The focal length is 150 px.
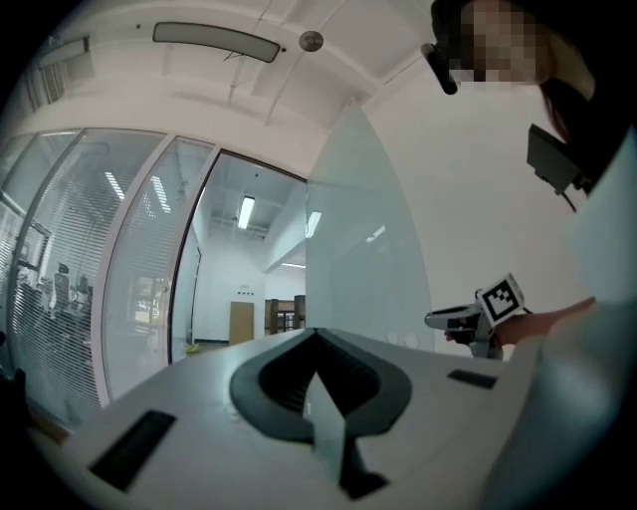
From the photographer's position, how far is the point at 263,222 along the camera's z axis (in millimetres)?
4310

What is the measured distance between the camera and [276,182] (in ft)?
10.079

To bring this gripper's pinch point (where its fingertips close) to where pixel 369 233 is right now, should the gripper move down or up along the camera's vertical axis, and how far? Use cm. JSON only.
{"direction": "up", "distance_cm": 15.1}

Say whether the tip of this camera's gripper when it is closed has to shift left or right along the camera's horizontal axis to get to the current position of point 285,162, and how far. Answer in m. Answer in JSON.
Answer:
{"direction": "left", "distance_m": 0.328}

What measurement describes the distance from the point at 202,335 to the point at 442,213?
4787mm

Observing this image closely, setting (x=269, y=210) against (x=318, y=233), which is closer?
(x=318, y=233)

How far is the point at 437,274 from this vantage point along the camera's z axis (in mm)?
422

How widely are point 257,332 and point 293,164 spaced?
167.46 inches

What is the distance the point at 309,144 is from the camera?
1.666 metres

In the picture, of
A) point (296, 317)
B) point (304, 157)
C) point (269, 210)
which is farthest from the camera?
point (269, 210)

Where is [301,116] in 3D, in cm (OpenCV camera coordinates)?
(-25.5, -217.0, 184.6)

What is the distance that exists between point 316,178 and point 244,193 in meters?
2.670

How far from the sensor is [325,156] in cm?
119.9

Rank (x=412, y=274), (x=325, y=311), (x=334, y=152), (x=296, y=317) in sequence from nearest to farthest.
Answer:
(x=412, y=274), (x=325, y=311), (x=334, y=152), (x=296, y=317)

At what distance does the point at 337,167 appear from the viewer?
3.259ft

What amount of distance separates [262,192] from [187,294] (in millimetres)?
2812

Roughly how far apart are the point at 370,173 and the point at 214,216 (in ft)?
14.449

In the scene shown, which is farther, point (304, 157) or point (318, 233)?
point (304, 157)

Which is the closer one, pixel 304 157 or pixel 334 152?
pixel 334 152

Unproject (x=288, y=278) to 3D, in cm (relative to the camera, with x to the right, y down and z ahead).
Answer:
(-99.0, 80.7, 498.4)

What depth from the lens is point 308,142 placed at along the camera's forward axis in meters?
1.670

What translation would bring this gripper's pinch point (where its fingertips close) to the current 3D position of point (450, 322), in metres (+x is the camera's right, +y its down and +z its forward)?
(0.248, 0.077, 0.108)

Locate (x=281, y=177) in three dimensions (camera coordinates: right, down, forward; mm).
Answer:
(-777, -1653, 2972)

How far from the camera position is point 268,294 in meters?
4.430

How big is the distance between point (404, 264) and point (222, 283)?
173.81 inches

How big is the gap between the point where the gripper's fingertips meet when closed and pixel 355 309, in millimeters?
620

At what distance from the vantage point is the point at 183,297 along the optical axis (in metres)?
2.299
